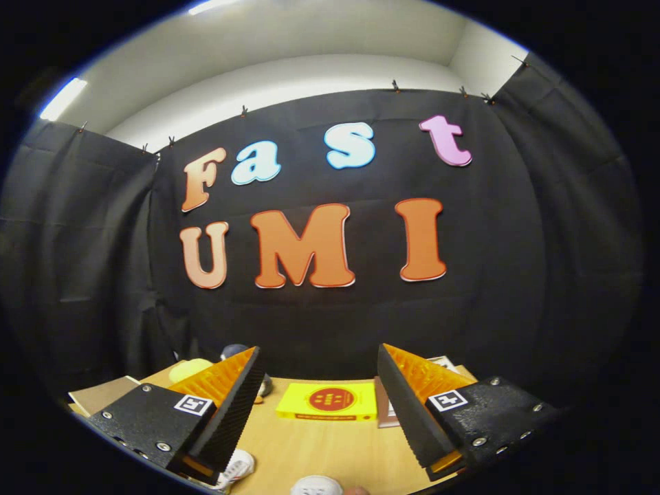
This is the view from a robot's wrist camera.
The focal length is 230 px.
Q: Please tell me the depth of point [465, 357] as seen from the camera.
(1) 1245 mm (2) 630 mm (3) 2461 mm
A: (2) 630 mm
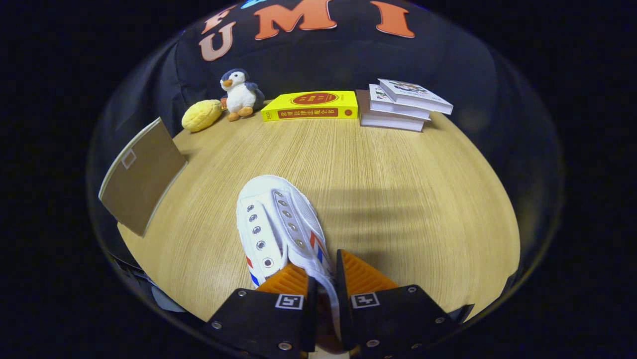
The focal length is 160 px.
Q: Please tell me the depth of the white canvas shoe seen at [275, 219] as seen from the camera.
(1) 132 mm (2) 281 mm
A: (1) 132 mm
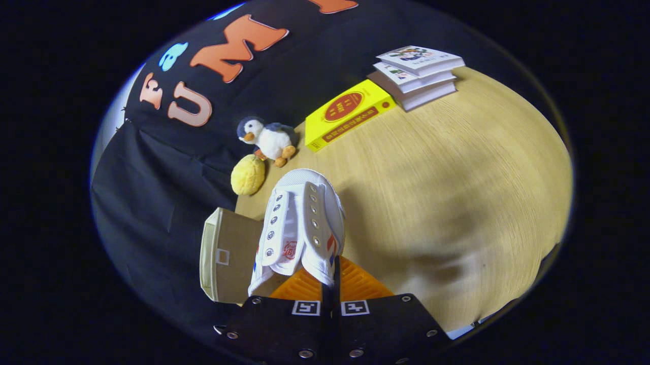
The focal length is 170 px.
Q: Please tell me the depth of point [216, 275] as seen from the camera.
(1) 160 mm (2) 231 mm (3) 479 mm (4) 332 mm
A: (2) 231 mm
